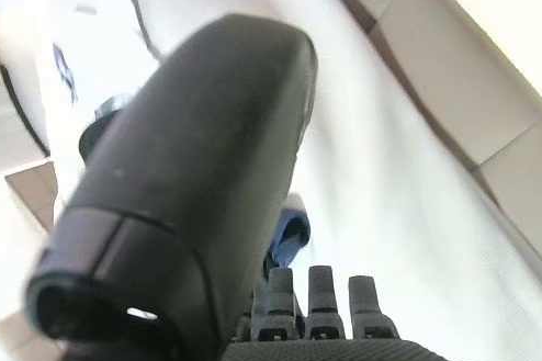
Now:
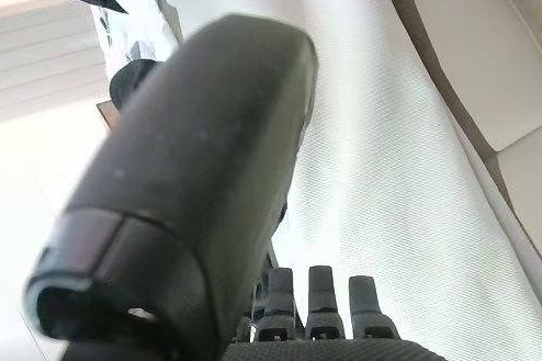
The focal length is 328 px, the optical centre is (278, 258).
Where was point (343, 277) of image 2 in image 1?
hidden
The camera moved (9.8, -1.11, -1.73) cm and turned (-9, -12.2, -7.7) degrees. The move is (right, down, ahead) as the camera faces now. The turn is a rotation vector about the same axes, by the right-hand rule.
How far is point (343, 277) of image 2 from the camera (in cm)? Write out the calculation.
In image 1: hidden, so can't triangulate
Depth by eye ≈ 38.9 cm
